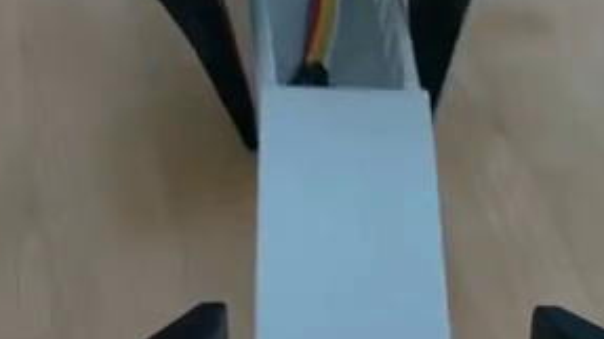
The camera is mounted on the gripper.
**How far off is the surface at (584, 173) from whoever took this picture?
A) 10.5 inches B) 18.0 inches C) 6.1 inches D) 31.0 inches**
A

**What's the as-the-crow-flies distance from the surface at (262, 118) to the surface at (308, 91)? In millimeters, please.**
18 millimeters

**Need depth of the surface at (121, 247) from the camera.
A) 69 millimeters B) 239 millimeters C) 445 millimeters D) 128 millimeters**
B

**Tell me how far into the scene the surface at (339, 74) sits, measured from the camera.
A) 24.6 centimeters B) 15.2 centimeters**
A

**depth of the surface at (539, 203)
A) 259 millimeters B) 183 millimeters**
A

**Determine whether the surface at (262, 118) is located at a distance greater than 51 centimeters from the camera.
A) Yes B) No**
B

